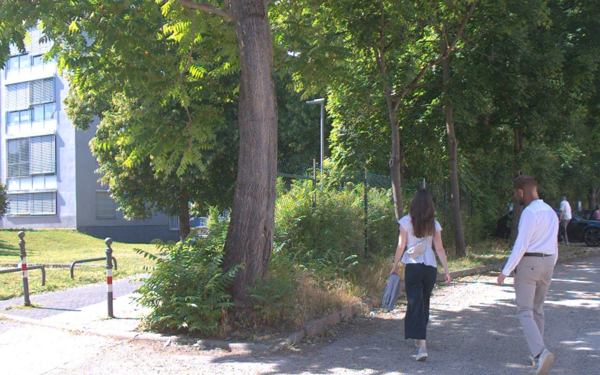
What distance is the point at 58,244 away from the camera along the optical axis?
31241 mm

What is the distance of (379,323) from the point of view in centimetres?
880

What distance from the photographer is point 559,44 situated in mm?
17775

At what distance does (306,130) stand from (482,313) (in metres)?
14.4

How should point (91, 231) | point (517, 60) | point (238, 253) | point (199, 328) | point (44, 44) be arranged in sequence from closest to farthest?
point (199, 328), point (238, 253), point (44, 44), point (517, 60), point (91, 231)

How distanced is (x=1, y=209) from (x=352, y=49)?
3058cm

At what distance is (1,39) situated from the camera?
8305 mm

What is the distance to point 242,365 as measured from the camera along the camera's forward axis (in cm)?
796

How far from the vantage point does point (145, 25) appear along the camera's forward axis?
801 centimetres

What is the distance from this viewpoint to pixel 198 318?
25.3 feet

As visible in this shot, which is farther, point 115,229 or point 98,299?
point 115,229

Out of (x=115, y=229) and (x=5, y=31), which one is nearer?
(x=5, y=31)

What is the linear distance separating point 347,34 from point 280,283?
3.38 metres

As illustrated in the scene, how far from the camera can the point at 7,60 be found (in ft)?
30.9

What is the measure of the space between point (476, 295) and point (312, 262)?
3.67m

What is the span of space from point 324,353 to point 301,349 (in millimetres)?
243

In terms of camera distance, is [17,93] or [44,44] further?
[17,93]

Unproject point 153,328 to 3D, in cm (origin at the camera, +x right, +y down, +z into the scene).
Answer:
(-175, 160, 822)

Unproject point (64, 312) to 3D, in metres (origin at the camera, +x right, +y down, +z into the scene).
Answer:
(-3.42, 1.73, 9.99)

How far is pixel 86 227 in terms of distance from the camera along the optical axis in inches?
1516

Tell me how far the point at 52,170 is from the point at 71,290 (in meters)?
28.0

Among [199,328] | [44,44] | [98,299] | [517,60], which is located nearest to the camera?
[199,328]

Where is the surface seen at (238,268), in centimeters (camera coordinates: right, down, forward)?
(-70, 88, 787)
